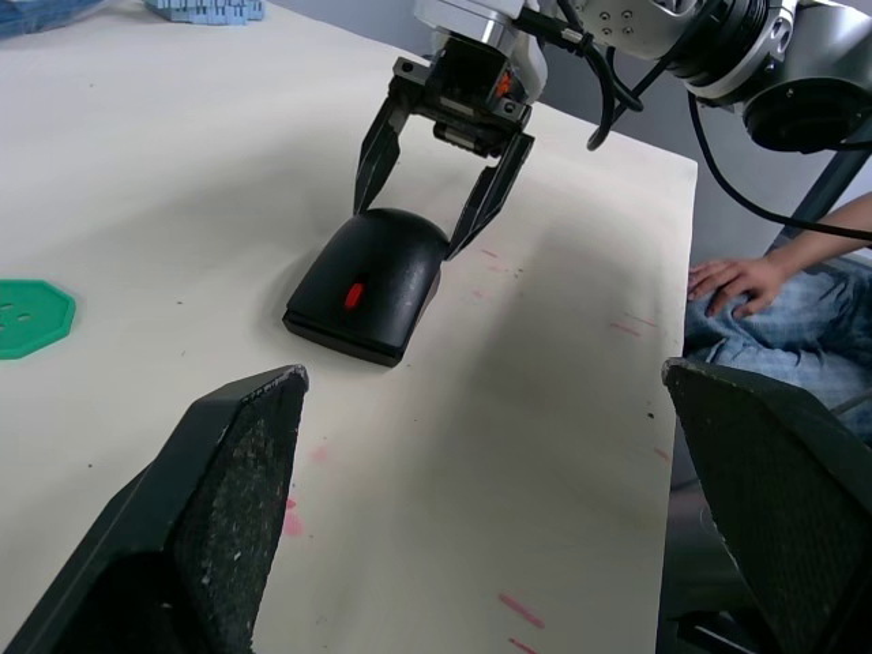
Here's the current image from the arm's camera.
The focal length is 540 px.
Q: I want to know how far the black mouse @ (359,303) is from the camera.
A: The black mouse @ (359,303) sits about 25.3 cm away.
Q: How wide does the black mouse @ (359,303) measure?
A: My estimate is 6.0 cm.
